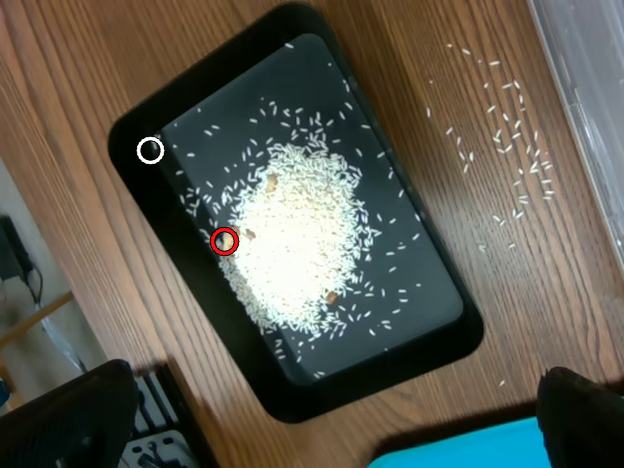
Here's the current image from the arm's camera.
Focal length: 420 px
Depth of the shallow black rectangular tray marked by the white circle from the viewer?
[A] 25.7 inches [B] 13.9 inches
[B] 13.9 inches
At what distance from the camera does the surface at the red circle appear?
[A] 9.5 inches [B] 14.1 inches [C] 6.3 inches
[B] 14.1 inches
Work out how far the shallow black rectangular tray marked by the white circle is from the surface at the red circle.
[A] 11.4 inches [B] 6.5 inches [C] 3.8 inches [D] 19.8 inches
[C] 3.8 inches
